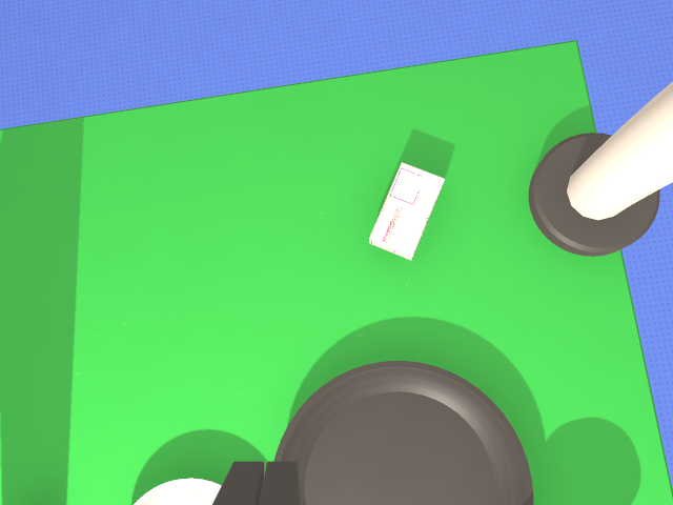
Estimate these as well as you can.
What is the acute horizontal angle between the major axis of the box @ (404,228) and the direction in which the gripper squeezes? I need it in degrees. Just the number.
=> 67
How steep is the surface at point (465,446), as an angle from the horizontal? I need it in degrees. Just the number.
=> 0
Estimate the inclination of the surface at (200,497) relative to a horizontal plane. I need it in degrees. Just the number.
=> 0
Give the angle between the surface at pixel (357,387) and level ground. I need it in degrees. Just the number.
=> 40
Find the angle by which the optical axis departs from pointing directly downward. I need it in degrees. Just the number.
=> 11
